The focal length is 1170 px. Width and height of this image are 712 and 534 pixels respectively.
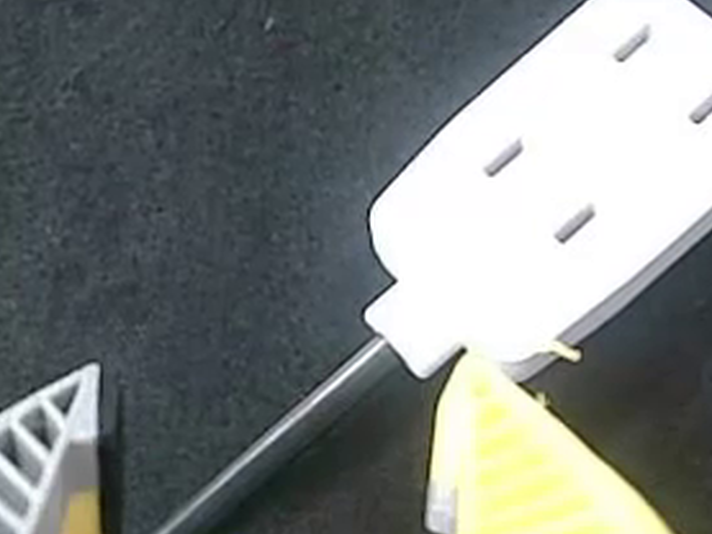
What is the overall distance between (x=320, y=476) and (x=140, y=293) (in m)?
0.037

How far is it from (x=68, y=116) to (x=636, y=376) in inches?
3.57

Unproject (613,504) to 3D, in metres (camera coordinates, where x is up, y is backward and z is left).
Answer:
(-0.021, -0.112, -0.023)

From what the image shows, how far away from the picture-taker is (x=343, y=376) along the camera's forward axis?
0.161m

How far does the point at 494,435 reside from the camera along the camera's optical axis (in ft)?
0.406

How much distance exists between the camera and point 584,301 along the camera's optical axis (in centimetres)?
14.5

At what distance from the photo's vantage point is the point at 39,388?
167 millimetres

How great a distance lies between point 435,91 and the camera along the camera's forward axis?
0.174 m

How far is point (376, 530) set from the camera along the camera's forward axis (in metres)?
0.158

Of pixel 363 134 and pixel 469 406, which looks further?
pixel 363 134

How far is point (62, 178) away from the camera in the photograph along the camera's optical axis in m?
0.176

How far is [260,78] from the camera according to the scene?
0.177 metres

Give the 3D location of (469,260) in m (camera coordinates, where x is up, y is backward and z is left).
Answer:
(0.001, -0.148, -0.014)

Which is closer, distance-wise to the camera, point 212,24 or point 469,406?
point 469,406

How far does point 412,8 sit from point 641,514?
9.2 centimetres

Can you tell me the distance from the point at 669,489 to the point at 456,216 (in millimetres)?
43

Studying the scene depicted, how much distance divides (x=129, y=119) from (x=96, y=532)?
0.077 metres

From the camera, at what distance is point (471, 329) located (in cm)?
14.7

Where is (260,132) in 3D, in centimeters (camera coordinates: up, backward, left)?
(2.0, -17.5, 1.4)

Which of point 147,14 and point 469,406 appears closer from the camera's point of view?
point 469,406

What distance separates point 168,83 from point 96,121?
0.013m
